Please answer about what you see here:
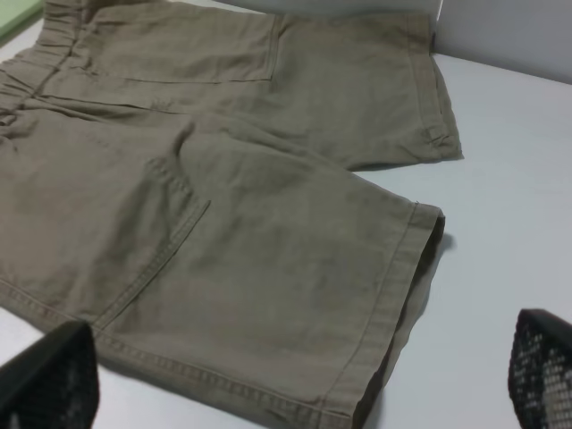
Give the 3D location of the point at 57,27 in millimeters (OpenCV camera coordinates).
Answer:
(-273, -229, 656)

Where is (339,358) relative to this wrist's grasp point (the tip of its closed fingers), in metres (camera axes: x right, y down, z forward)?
(0.034, 0.070, 0.266)

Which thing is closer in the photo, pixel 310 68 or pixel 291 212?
pixel 291 212

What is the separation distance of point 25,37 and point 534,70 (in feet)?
2.021

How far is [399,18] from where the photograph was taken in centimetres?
66.5

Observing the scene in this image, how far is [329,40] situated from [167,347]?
44.5 centimetres

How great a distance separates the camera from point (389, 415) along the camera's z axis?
0.365 metres

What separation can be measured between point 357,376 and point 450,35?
0.462 m

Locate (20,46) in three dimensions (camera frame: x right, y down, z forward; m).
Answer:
(-0.317, -0.205, 0.653)

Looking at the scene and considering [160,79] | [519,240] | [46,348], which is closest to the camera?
[46,348]

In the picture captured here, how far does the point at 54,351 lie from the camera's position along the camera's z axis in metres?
0.100

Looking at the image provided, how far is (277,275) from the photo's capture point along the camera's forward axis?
43.2cm

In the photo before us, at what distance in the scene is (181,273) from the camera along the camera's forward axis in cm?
43.0

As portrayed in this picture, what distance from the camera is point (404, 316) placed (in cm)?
41.4

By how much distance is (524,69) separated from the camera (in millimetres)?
653

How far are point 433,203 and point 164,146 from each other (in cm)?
25.7

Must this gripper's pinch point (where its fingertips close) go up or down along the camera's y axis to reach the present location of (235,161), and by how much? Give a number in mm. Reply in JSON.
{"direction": "up", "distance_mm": 82}

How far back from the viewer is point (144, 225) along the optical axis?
0.445 meters

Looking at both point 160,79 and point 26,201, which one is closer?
point 26,201

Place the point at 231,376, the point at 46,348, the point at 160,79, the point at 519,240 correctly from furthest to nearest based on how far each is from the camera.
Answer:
the point at 160,79 > the point at 519,240 > the point at 231,376 > the point at 46,348

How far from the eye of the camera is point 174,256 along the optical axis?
0.439 metres

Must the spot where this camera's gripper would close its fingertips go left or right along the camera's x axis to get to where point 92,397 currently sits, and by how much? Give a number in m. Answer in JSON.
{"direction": "left", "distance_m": 0.045}

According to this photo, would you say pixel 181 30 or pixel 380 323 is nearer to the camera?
pixel 380 323

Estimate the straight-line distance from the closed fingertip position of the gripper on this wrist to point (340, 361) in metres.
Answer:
0.276

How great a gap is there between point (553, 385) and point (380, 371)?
29.1 cm

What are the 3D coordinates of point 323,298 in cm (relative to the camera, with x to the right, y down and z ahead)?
(3.0, 6.3, 41.9)

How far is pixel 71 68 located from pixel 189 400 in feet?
1.372
